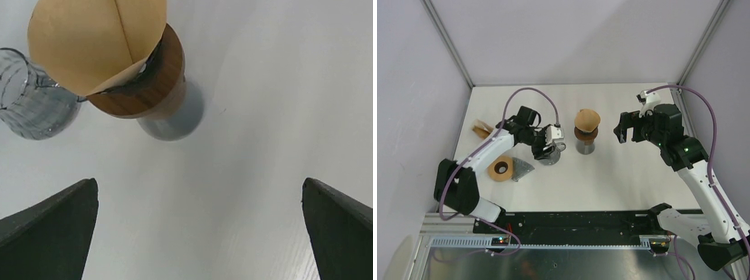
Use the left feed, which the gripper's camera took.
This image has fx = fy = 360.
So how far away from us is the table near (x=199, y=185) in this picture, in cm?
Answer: 42.6 centimeters
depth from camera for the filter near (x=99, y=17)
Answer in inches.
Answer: 11.4 inches
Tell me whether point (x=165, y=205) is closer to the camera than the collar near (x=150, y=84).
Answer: no
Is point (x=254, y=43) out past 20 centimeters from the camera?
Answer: yes
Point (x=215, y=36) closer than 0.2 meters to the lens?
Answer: no
